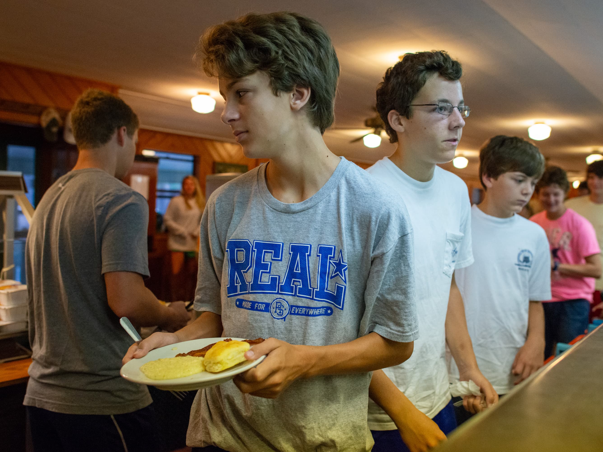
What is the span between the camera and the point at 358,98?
22.6 ft

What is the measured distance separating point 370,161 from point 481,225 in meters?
11.3

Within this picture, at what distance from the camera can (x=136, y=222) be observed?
1.82 m

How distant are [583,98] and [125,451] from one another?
708cm

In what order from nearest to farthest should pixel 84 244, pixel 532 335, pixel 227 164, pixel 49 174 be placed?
pixel 84 244 → pixel 532 335 → pixel 49 174 → pixel 227 164

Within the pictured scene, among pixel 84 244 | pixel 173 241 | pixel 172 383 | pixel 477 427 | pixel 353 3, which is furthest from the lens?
pixel 173 241

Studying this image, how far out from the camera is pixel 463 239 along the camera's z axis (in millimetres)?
1755

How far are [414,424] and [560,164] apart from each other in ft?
47.5

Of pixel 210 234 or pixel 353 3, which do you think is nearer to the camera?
pixel 210 234

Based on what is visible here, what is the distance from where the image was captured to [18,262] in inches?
103

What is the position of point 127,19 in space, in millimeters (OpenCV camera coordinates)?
(-1549, -1843, 4173)

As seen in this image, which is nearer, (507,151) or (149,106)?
(507,151)

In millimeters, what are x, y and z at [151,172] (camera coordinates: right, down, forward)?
(-2550, -919, 7992)

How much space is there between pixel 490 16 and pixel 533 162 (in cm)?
233

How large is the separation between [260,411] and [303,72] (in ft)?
2.60

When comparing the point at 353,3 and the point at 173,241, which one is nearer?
the point at 353,3

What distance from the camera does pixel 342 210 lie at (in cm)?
105

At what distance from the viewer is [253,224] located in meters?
1.13

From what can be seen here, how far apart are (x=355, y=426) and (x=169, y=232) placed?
24.3 feet

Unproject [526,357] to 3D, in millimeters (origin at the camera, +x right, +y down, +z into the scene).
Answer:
(1022, 598, 2097)

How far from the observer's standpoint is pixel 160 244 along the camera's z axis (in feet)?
28.8

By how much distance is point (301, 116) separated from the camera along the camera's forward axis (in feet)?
3.67

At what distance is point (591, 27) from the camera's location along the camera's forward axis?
12.9 ft
